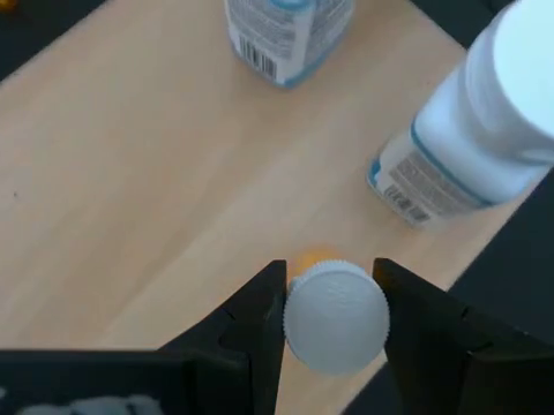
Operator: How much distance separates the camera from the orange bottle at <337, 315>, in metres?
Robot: 0.087 metres.
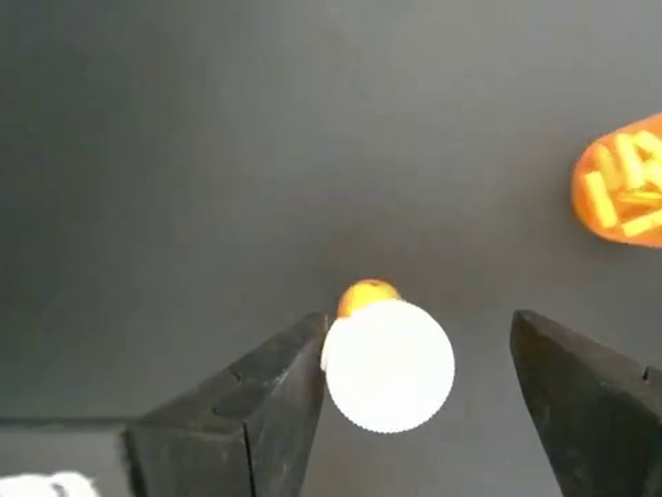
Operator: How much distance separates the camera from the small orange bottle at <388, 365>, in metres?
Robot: 0.091 metres.
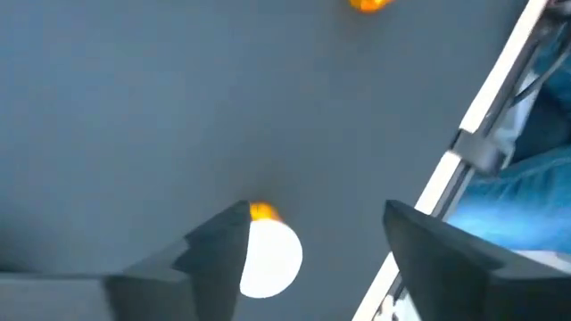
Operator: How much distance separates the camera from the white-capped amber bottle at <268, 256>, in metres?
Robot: 0.173 metres.
